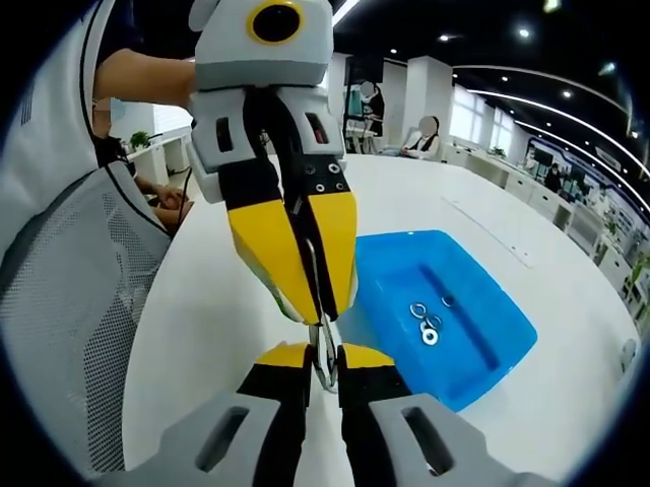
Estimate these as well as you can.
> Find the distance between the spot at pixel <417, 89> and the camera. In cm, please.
311.0 centimeters.
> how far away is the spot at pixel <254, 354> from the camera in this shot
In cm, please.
Roughly 15.1 centimeters from the viewpoint.
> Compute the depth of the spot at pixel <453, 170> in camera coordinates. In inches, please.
Depth: 32.8 inches.
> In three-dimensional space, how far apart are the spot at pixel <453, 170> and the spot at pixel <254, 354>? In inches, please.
Looks like 41.1 inches.
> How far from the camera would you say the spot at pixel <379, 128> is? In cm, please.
The depth is 236.0 centimeters.
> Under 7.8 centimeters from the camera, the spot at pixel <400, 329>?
No
